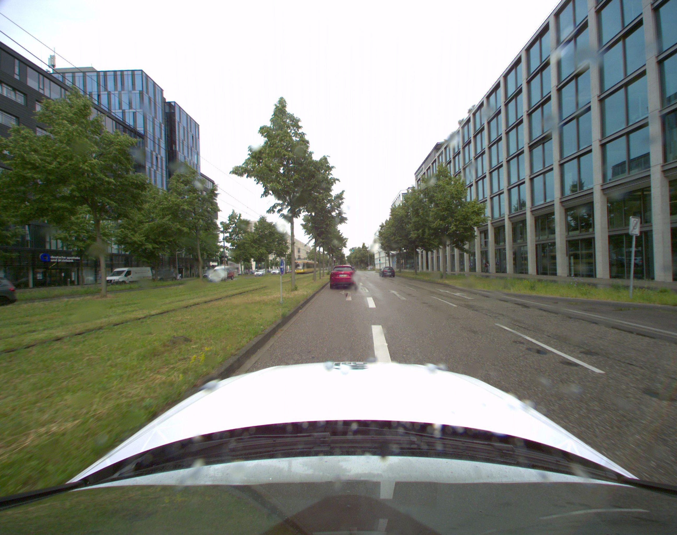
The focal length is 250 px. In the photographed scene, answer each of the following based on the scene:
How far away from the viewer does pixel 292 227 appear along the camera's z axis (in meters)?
14.3

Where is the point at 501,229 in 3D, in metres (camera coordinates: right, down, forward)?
(24.09, -5.43, 38.53)

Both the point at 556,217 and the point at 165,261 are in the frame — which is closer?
the point at 556,217

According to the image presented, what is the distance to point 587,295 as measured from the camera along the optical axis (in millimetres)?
10367

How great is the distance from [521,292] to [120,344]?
15.3m

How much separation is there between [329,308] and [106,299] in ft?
46.2

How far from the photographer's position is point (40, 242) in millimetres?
32711

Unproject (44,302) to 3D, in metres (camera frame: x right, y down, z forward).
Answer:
(-14.99, 1.81, 12.70)

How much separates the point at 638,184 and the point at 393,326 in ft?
78.0

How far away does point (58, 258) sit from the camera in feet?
112

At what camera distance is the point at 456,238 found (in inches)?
976

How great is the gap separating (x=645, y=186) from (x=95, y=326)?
104ft

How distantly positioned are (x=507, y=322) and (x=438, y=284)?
43.6ft

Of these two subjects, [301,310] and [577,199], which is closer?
[301,310]

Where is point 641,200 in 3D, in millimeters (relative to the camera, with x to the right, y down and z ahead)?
(22050, -4767, 18751)

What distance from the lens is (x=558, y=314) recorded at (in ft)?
24.9

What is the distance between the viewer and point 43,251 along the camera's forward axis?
32.4 meters

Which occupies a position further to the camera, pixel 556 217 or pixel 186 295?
pixel 556 217

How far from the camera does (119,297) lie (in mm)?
15488

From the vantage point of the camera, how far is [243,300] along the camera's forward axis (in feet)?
38.8

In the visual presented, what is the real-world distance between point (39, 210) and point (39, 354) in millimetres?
12553

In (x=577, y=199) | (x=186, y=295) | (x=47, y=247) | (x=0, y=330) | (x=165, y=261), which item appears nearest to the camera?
(x=0, y=330)

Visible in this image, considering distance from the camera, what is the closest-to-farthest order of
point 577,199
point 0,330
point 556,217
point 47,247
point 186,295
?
point 0,330, point 186,295, point 577,199, point 556,217, point 47,247
